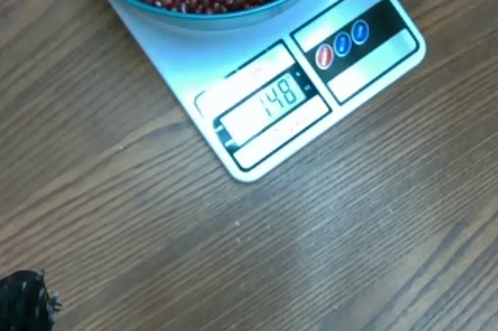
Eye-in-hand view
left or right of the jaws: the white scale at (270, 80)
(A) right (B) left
(B) left
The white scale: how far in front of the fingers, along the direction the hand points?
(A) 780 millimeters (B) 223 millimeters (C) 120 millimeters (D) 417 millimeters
(B) 223 millimeters
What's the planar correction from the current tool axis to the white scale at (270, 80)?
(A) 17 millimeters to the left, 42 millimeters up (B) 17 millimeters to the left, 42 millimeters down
(B) 17 millimeters to the left, 42 millimeters down
